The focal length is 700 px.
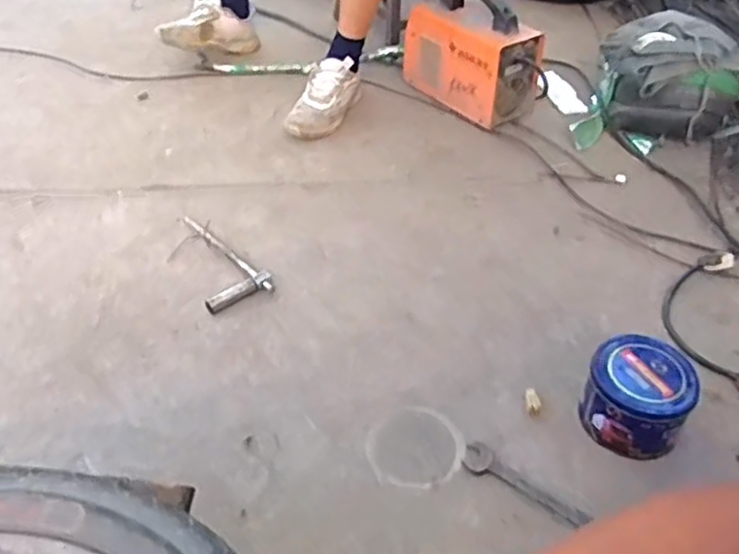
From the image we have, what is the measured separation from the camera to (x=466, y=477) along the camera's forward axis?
0.819 metres

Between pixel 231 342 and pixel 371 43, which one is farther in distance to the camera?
pixel 371 43

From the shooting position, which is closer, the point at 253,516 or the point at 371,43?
the point at 253,516

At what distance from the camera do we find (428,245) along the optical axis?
1.152m

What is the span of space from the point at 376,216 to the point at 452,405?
1.402 feet

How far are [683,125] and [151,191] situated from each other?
95.4cm

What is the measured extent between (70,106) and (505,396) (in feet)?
3.393

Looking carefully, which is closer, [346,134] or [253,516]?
[253,516]

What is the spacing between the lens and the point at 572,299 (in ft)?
3.505

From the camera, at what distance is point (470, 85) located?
131.0 centimetres

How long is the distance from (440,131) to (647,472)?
770mm

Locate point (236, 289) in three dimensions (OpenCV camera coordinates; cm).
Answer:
(-19.5, 1.7, 102.1)

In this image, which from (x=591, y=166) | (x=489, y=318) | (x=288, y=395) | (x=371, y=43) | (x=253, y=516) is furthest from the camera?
(x=371, y=43)

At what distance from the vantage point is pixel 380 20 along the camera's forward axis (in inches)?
59.16

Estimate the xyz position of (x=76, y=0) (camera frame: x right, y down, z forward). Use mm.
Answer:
(-739, -697, 1712)

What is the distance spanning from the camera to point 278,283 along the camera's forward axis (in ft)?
3.484

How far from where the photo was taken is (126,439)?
2.757 feet

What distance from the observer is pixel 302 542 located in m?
0.774

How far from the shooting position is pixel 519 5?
174.9 centimetres

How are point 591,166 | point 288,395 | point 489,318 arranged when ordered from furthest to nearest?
point 591,166
point 489,318
point 288,395

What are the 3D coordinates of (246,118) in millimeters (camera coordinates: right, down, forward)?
(-246, -315, 1366)

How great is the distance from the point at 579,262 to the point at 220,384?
0.587 m

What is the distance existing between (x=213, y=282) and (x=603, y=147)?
0.752 m
